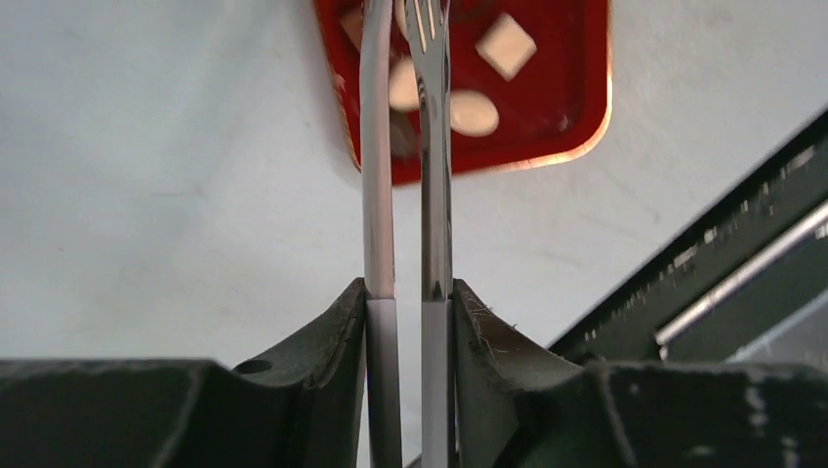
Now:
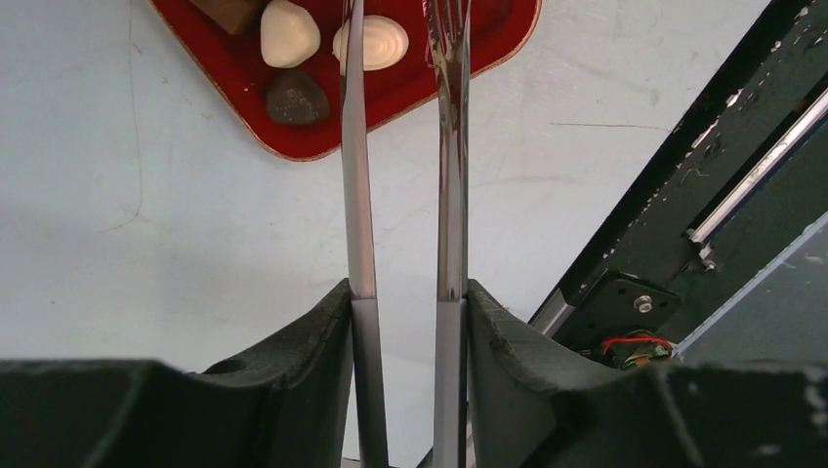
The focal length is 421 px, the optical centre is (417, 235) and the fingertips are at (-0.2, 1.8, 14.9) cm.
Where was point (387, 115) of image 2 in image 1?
[467, 169]
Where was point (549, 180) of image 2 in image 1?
[563, 260]
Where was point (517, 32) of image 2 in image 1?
[578, 139]
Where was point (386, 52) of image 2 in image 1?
[480, 122]
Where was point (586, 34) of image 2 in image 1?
[623, 157]
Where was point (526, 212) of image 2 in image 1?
[538, 281]
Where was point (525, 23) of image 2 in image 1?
[588, 134]
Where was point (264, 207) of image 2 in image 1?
[319, 215]
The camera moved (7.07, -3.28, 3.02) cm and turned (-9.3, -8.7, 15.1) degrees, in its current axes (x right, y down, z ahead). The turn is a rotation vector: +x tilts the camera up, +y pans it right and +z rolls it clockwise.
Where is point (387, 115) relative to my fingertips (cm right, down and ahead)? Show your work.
Match in image 1: (467, 169)
Lens distortion: small
Without the rotation = (467, 169) rotated by (9.3, 8.7, -15.1) degrees = (507, 74)
Disparity in x = 507 - 387 = 120 px
Pixels from centre = 507 - 417 = 90 px
Depth = (focal length × move right - pixels from centre × move ahead) / disparity = (421 × 7.07 - 90 × 3.02) / 120 = (2976.47 - 271.8) / 120 = 2704.67 / 120 = 22.5 cm
Right of the camera = (x - centre x) × depth / focal length = (387 - 417) × 22.5 / 421 = -1.6 cm
Down from the camera = (y - centre y) × depth / focal length = (115 - 235) × 22.5 / 421 = -6.4 cm
From the fingertips = (right, down, depth) - fingertips = (-1.6, -6.4, 22.5) - (-0.2, 1.8, 14.9) = (-1.4, -8.2, 7.6) cm
Between the fingers? no
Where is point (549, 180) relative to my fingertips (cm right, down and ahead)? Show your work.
Match in image 1: (563, 260)
Lens distortion: small
Without the rotation = (563, 260) rotated by (9.3, 8.7, -15.1) degrees = (633, 140)
Disparity in x = 633 - 549 = 84 px
Pixels from centre = 633 - 417 = 216 px
Depth = (focal length × move right - pixels from centre × move ahead) / disparity = (421 × 7.07 - 216 × 3.02) / 84 = (2976.47 - 652.32) / 84 = 2324.15 / 84 = 27.7 cm
Right of the camera = (x - centre x) × depth / focal length = (549 - 417) × 27.7 / 421 = 8.7 cm
Down from the camera = (y - centre y) × depth / focal length = (180 - 235) × 27.7 / 421 = -3.6 cm
From the fingertips = (right, down, depth) - fingertips = (8.7, -3.6, 27.7) - (-0.2, 1.8, 14.9) = (8.9, -5.4, 12.8) cm
Between the fingers? no
